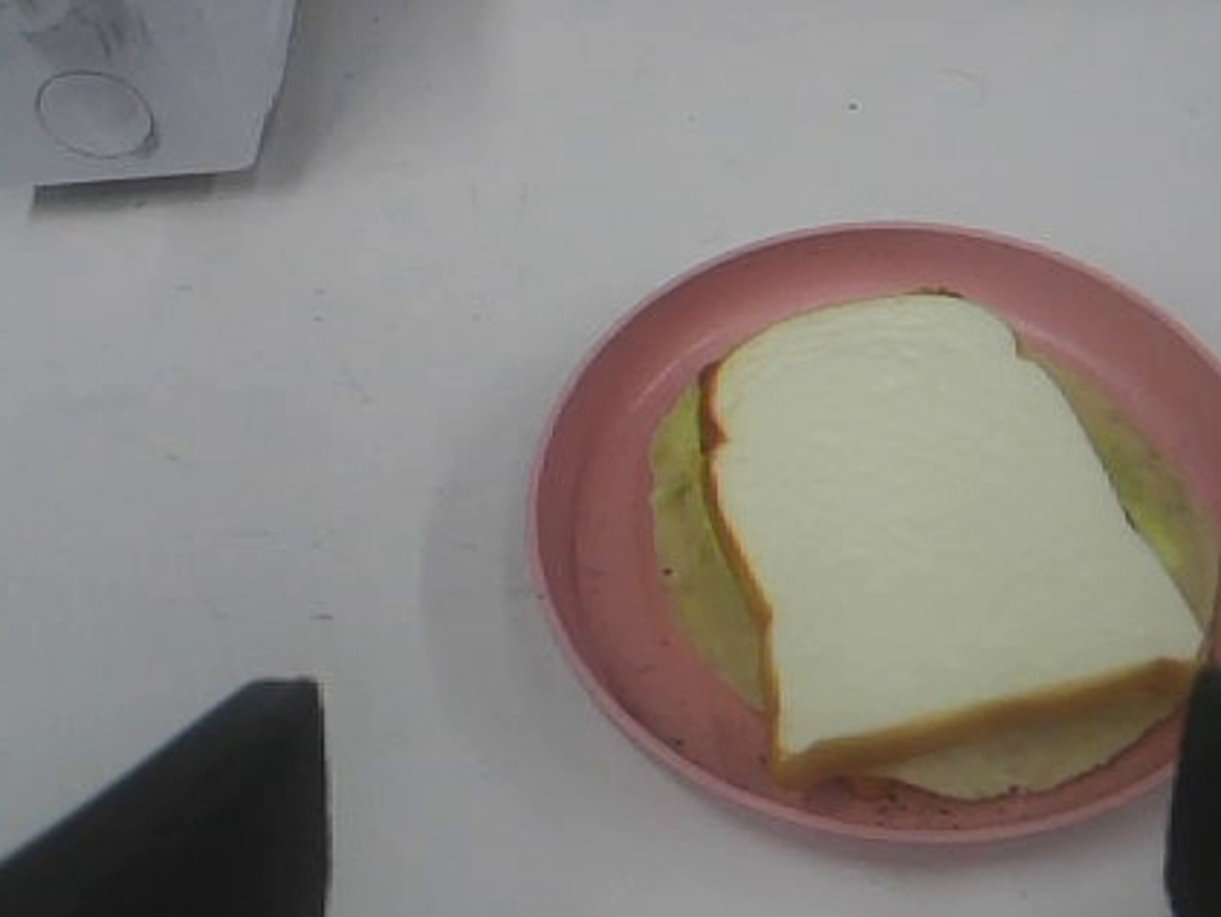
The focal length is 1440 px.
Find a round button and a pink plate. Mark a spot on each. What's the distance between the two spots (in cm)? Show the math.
Round button: pixel (96, 114), depth ~ 48.7 cm
Pink plate: pixel (1086, 322), depth ~ 46.0 cm
Gap across the image ~ 33.3 cm
Depth gap = 48.7 - 46.0 = 2.7 cm
Straight-line distance = sqrt(gap across the image**2 + depth gap**2) = sqrt(33.3**2 + 2.7**2) = 33.4 cm
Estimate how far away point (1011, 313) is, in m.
0.468
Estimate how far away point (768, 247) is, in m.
0.465
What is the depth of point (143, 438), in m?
0.457
